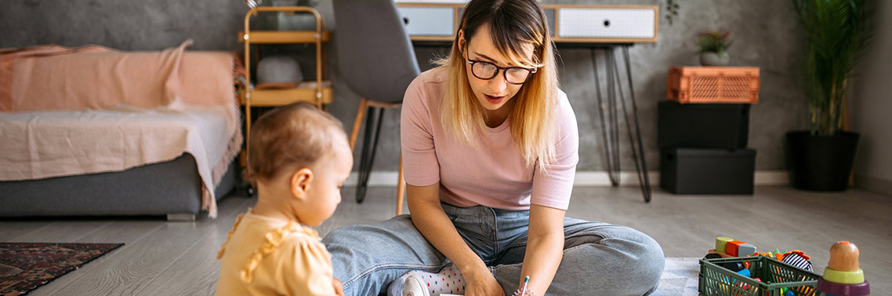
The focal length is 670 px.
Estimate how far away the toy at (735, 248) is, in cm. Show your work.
Edges: (715, 242), (756, 252)
Actual span ≈ 11.0 cm
Span in pixels = √((756 − 715)² + (252 − 242)²) = 42 px
Distance from the camera = focal length × actual span ÷ span in pixels = 670 × 11.0 ÷ 42 = 175.5 cm
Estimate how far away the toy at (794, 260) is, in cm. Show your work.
Edges: (781, 254), (812, 265)
Actual span ≈ 7.6 cm
Span in pixels = √((812 − 781)² + (265 − 254)²) = 33 px
Distance from the camera = focal length × actual span ÷ span in pixels = 670 × 7.6 ÷ 33 = 154.3 cm
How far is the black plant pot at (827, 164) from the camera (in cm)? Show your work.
Edges: (785, 139), (859, 139)
Actual span ≈ 36.0 cm
Span in pixels = 859 − 785 = 74 px
Distance from the camera = focal length × actual span ÷ span in pixels = 670 × 36.0 ÷ 74 = 325.9 cm
